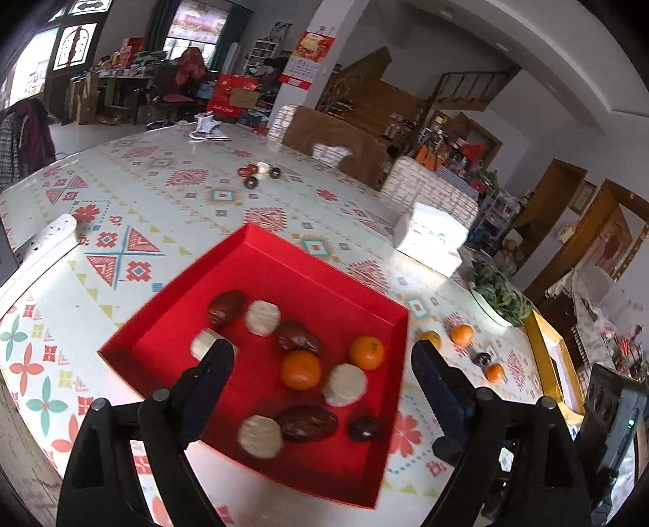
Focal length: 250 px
* **closer: the surface at [477, 149] or the surface at [440, 464]:** the surface at [440, 464]
* **viewer distance to the surface at [373, 74]:** 326.1 centimeters
* **depth reading for the surface at [435, 197]:** 88.2 centimeters
